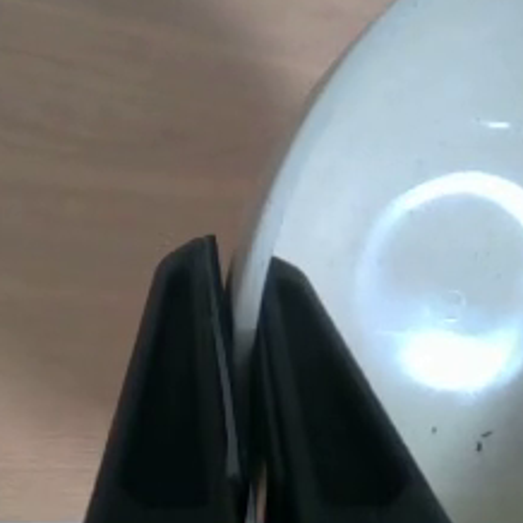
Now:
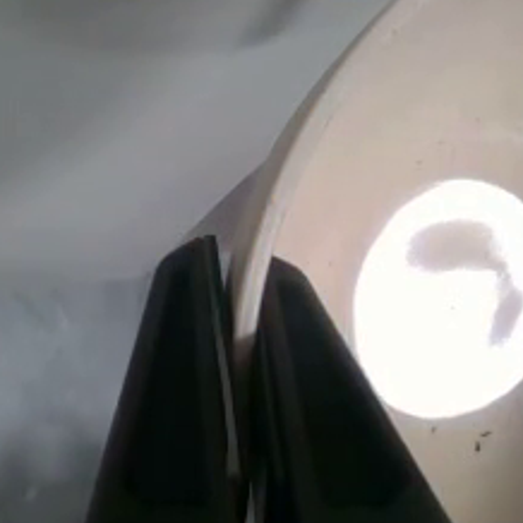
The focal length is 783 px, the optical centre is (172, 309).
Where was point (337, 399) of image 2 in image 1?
on the gripper
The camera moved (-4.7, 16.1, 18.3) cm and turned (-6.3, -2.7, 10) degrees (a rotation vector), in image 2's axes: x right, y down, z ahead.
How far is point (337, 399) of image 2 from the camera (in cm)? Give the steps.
Match in image 1: it moves with the camera, so can't triangulate
Estimated depth ~ 9.1 cm
